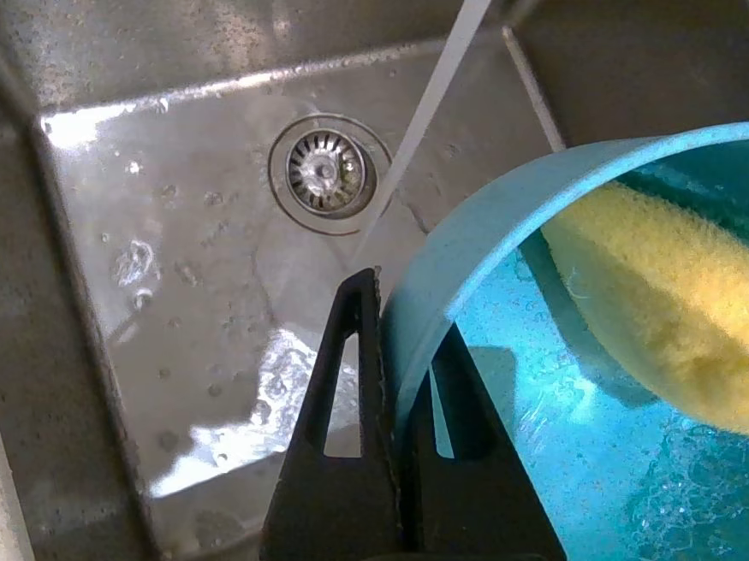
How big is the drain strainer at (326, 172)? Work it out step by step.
True size: about 9.8 cm
Edge pixels: (272, 147), (372, 193)
Size in the image = sqrt((372 - 272)^2 + (193 - 147)^2) = 110 px
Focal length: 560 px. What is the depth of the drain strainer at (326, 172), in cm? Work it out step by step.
Distance = focal length * true size / size in the image = 560 * 9.8 / 110 = 49.9 cm
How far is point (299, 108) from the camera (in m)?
0.507
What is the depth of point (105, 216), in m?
0.450
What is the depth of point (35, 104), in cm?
44.0
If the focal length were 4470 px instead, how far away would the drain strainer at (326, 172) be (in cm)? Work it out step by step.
Distance = focal length * true size / size in the image = 4470 * 9.8 / 110 = 398.2 cm
